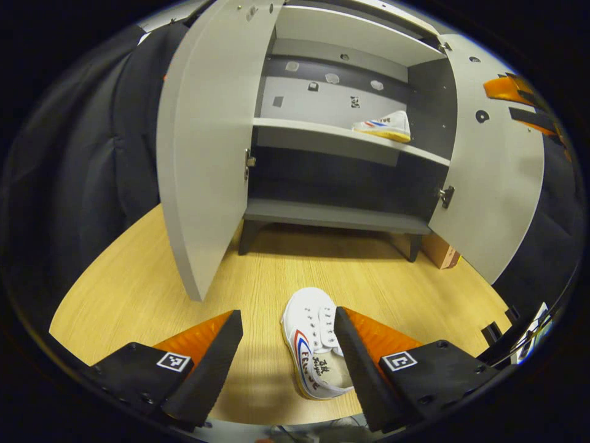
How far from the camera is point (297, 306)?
0.883ft

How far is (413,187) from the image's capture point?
1.682ft

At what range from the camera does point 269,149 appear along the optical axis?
59.4cm

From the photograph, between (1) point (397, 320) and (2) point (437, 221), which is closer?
(1) point (397, 320)

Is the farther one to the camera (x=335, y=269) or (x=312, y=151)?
(x=312, y=151)

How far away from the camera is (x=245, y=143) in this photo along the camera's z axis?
0.280m

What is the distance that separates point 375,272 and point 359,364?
372 millimetres

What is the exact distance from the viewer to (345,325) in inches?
4.57

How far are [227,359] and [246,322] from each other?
188mm

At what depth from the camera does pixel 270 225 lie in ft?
1.757

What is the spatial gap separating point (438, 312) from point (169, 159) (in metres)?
0.511

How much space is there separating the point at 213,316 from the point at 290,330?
125 mm

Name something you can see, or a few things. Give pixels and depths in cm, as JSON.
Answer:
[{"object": "small brown box", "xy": [440, 252], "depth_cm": 43.9}, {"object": "shoe cabinet", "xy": [337, 215], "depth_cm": 38.7}, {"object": "wooden floor", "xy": [140, 295], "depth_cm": 24.7}, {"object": "white shoe", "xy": [314, 344], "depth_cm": 20.9}]

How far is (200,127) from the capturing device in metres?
0.119

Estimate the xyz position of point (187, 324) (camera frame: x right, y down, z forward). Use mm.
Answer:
(-164, 180, 230)

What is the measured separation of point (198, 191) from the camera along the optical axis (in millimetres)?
142

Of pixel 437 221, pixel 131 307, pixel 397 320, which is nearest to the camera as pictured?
pixel 131 307

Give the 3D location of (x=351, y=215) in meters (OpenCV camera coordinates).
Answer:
(0.120, -0.015, 0.400)
